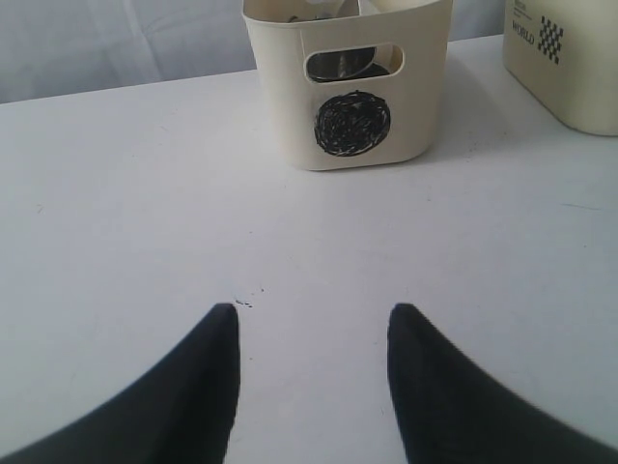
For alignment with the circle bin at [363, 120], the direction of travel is right.
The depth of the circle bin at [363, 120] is 40.7 centimetres.
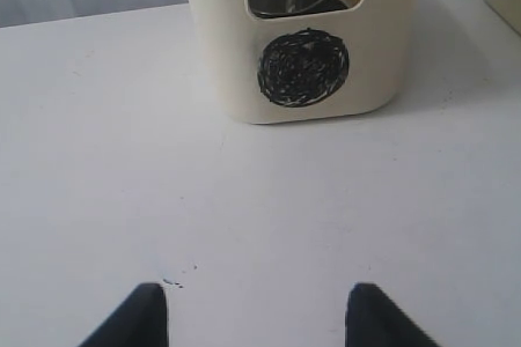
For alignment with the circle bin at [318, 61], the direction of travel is right.
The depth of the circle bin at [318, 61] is 38.6 centimetres.
